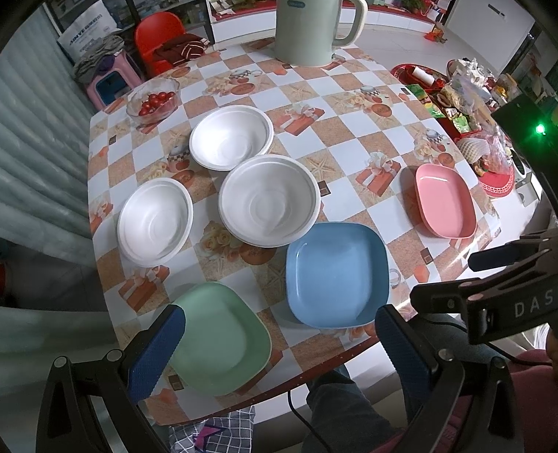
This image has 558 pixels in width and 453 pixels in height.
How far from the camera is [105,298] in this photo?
0.266m

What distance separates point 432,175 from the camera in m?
0.325

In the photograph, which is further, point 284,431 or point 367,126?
point 284,431

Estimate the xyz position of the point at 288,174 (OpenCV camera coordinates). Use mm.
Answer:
(12, -70, 299)

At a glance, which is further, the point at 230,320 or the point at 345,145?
the point at 345,145

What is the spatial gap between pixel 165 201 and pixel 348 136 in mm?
310

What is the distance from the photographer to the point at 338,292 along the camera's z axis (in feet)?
0.898

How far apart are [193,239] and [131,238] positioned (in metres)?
0.094

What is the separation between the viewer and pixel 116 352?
5.9cm

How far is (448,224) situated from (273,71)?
45.7cm

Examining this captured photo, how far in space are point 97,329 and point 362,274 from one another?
2.378 ft

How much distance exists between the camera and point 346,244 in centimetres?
29.2

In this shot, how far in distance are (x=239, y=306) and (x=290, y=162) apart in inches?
7.74

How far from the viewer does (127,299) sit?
0.267m

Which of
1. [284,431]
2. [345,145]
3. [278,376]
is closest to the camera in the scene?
[278,376]

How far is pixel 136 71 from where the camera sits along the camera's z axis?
0.943m

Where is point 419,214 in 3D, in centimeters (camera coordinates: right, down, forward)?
(22.3, -2.3, 31.0)

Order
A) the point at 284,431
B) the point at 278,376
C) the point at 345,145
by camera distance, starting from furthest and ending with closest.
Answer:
the point at 284,431
the point at 345,145
the point at 278,376

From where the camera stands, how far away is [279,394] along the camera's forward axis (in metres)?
0.235

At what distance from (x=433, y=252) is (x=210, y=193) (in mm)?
351

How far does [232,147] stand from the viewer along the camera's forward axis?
0.341m

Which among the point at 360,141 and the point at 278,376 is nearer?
the point at 278,376

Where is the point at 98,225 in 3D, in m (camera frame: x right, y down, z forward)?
(-0.314, -0.008, 0.301)
